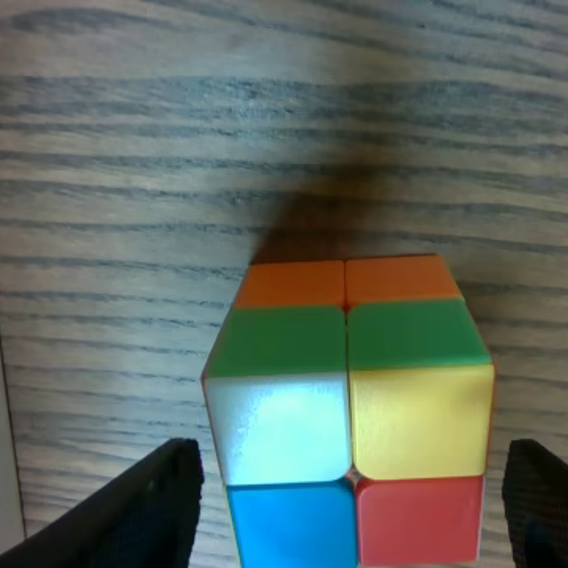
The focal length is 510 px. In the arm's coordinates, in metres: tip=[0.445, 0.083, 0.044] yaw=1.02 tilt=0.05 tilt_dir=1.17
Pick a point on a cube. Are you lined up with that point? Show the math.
Cube: pixel (349, 412)
Going straight down, the gripper lands at: (343, 469)
Gap right in the picture: about 0.001 m
Gap up in the picture: about 0.016 m
Picture right, in the arm's axes = (cos(yaw), sin(yaw)) = (cos(1.02), sin(1.02)) = (0.523, 0.852)
Picture up, in the arm's axes = (-sin(yaw), cos(yaw)) = (-0.852, 0.523)
Move = gap right * picture right + gap up * picture up = 0.001 * (0.523, 0.852) + 0.016 * (-0.852, 0.523) = (-0.013, 0.009) m
Target = tip + move = (0.445, 0.083) + (-0.013, 0.009) = (0.432, 0.092) m
Distance to move = sqrt((-0.013)^2 + 0.009^2) = 0.016 m
Lined up (within 0.02 m)? 0.016 < 0.02, so yes
